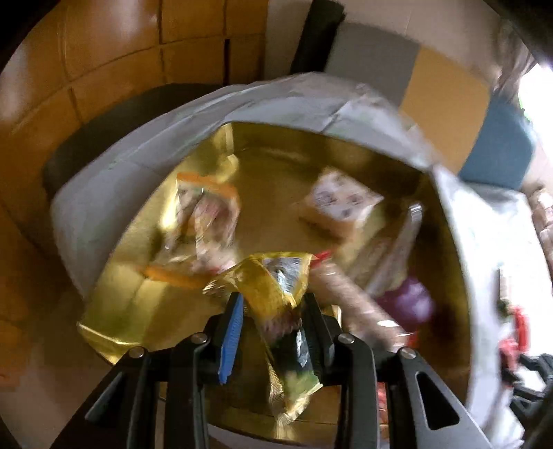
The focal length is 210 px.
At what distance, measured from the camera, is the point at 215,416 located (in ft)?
0.35

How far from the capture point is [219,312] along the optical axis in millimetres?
152

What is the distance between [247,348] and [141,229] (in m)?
0.12

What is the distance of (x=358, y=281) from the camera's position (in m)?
0.17

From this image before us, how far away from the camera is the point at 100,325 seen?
105mm

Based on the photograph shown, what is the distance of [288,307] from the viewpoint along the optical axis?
117 millimetres

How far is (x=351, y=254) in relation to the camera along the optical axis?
0.18 m

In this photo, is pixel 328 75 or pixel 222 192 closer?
pixel 222 192

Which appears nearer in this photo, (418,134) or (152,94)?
(152,94)

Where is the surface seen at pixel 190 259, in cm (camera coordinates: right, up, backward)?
(-6.5, -1.5, -16.3)

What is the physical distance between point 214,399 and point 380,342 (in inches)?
4.71

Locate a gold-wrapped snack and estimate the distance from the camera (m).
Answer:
[277, 301], 0.119 m

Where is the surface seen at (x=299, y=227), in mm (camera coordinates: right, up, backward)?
(27, 12, -202)

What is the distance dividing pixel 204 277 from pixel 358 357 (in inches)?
5.15

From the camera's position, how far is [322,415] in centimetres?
11.0

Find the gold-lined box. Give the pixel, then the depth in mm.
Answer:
[283, 138], 243 mm

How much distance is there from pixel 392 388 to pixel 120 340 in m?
0.18

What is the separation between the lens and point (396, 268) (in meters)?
0.17

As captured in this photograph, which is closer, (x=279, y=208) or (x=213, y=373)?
(x=213, y=373)
